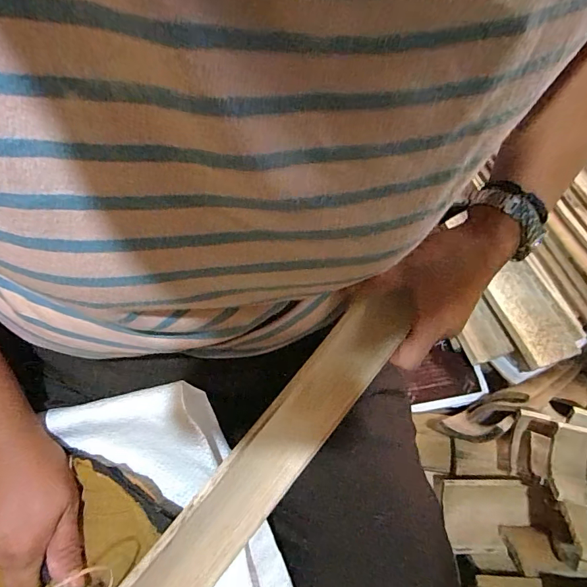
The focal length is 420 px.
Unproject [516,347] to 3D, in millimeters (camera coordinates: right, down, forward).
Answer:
(280, 76, 577)

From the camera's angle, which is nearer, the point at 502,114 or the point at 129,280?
the point at 129,280

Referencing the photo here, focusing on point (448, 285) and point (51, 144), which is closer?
point (51, 144)

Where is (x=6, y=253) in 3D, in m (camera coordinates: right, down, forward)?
(-0.126, -0.017, 0.172)

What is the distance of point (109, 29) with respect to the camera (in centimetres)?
12.9

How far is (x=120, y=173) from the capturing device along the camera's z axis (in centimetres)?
15.7

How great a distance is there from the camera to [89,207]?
16.2cm

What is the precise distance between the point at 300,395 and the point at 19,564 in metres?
0.224

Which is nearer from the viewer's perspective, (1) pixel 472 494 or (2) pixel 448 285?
(2) pixel 448 285

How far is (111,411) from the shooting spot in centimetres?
28.5

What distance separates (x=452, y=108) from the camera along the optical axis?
19.6cm

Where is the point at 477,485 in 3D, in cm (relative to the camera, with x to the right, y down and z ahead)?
(19.3, 21.1, 45.8)

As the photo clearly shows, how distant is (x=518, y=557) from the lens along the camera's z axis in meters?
0.415

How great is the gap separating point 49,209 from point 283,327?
0.195m

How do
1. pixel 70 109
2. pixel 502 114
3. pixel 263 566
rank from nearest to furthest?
pixel 70 109, pixel 502 114, pixel 263 566

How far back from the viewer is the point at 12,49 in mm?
126

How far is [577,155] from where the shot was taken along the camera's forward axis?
35.2 cm

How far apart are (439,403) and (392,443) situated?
193 mm

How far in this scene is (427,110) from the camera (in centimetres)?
19.1

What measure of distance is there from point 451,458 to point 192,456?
1.184 feet

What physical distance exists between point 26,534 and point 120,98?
0.888ft

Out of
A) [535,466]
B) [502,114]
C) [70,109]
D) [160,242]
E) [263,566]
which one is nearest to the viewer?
[70,109]

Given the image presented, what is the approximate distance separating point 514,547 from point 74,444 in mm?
430
